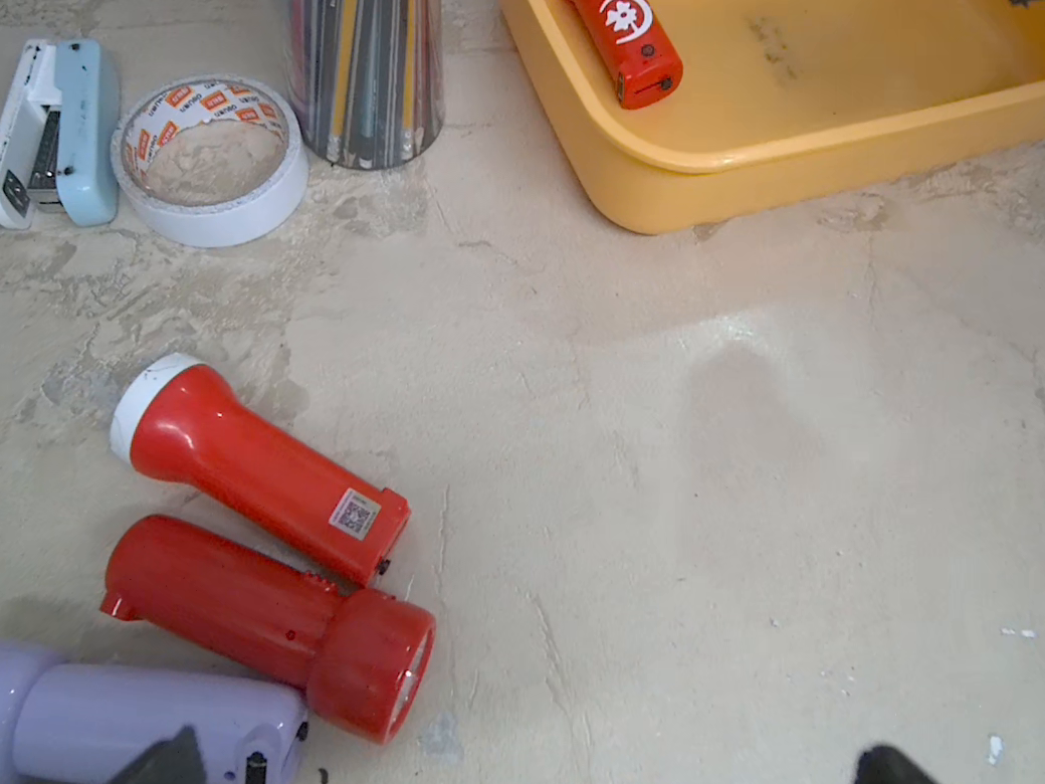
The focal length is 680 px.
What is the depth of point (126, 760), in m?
0.220
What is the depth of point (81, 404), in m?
0.303
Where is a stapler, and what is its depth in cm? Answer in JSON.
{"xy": [50, 171], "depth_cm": 32.9}
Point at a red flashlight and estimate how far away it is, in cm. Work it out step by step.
Position in the image: (184, 434)
Endpoints: (124, 393), (398, 534)
Span in the image = √((398 − 124)² + (534 − 393)²) = 308 px
Actual span ≈ 11.6 cm
Distance from the camera = focal length × actual span / span in the image = 680 × 11.6 / 308 = 25.6 cm
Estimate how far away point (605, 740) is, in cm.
26.5
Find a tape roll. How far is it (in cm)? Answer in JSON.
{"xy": [204, 100], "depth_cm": 36.7}
